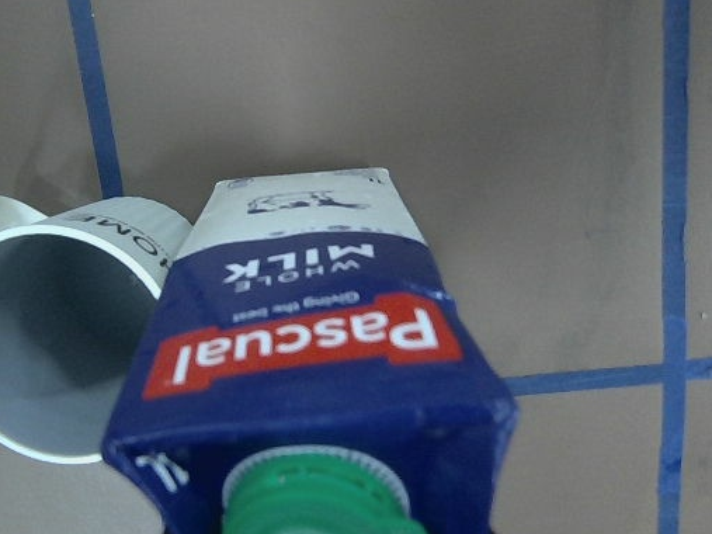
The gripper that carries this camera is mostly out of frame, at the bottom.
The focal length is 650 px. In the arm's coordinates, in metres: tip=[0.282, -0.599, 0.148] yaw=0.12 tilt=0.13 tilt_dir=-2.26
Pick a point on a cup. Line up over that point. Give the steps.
Cup: at (47, 298)
Spot straight below the gripper: (326, 344)
Offset right in the picture ~ -0.122 m
Offset up in the picture ~ 0.027 m
Picture right, in the arm's axes = (cos(yaw), sin(yaw)) = (cos(0.12), sin(0.12)) = (0.993, 0.120)
Picture up, in the arm's axes = (-sin(yaw), cos(yaw)) = (-0.120, 0.993)
Move = offset right * picture right + offset up * picture up = -0.122 * (0.993, 0.120) + 0.027 * (-0.120, 0.993) = (-0.124, 0.012) m
Target = tip + move = (0.282, -0.599) + (-0.124, 0.012) = (0.158, -0.587) m
Distance to move = sqrt((-0.124)**2 + 0.012**2) = 0.125 m
Lined up to begin with (within 0.02 m)? 0.125 >= 0.02, so no
